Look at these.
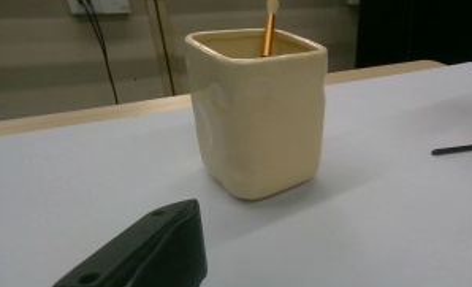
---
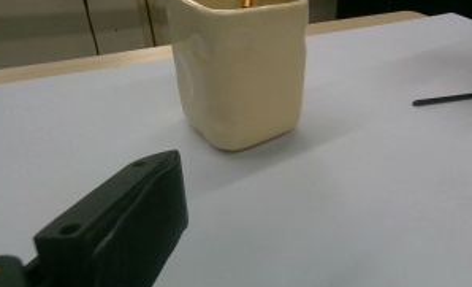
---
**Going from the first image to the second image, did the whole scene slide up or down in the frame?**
up

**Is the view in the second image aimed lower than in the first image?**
yes

